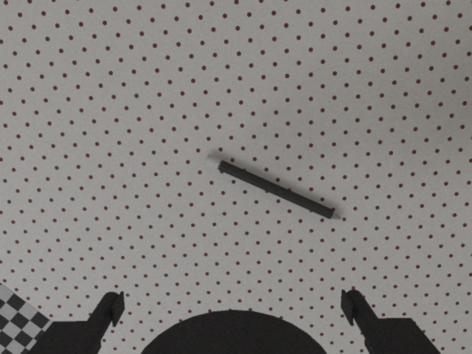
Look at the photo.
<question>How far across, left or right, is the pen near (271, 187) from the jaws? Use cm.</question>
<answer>right by 2.8 cm</answer>
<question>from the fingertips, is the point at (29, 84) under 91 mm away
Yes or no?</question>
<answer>no</answer>
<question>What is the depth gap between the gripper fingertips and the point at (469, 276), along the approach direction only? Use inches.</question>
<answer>3.8 in</answer>
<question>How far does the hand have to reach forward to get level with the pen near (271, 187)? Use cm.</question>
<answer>9.2 cm</answer>
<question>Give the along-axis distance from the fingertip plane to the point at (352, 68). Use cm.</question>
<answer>9.7 cm</answer>
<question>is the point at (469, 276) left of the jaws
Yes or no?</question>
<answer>no</answer>
